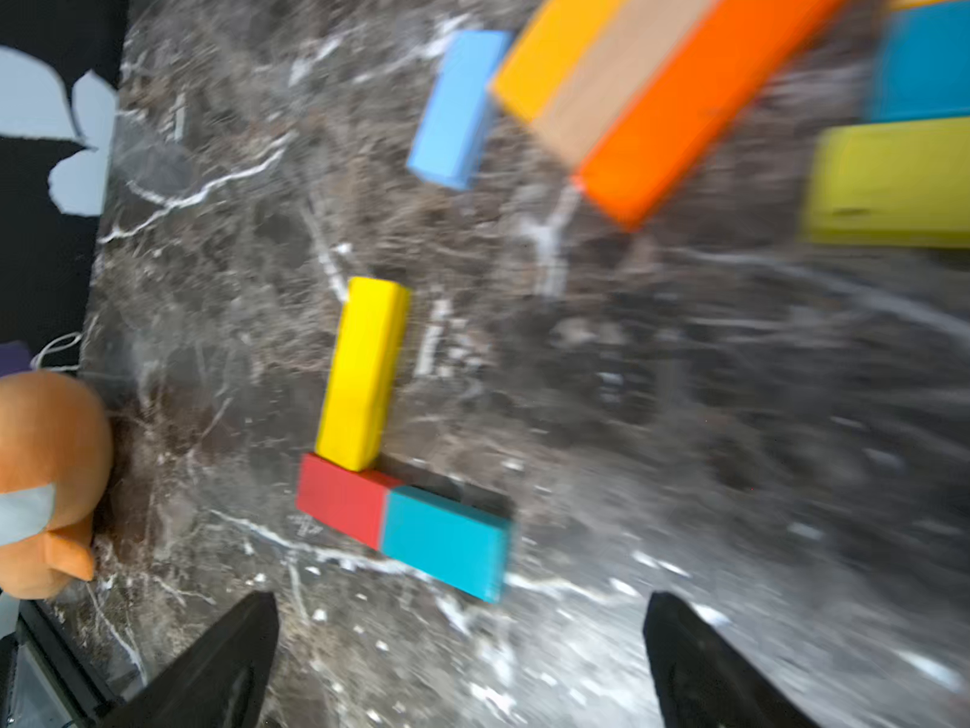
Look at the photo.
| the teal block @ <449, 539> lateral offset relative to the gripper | Left 0.5 cm. |
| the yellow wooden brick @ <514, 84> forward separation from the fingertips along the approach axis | 14.4 cm. |
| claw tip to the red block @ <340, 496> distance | 12.9 cm. |
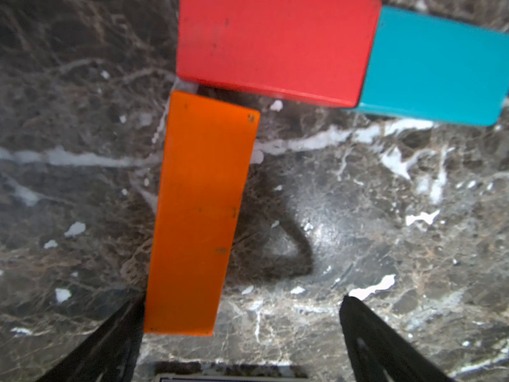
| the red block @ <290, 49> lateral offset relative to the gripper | Right 1.6 cm. |
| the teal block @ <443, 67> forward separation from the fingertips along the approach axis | 2.1 cm. |
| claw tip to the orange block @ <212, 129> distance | 7.3 cm. |
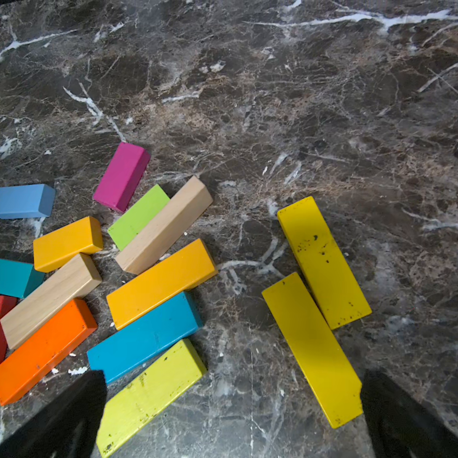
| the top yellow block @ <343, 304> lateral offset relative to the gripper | Right 7.7 cm. |
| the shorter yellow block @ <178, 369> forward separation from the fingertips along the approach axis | 6.5 cm. |
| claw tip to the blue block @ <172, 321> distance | 11.4 cm. |
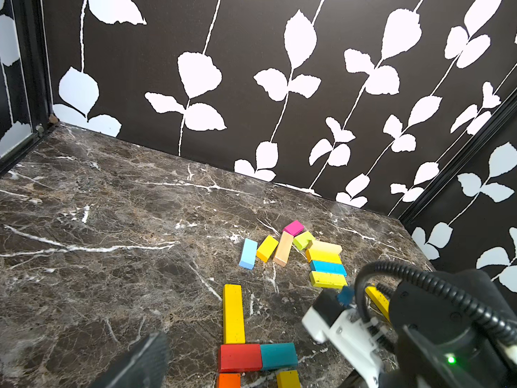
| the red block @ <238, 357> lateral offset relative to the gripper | Left 5.6 cm. |
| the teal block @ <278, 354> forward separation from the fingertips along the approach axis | 16.4 cm. |
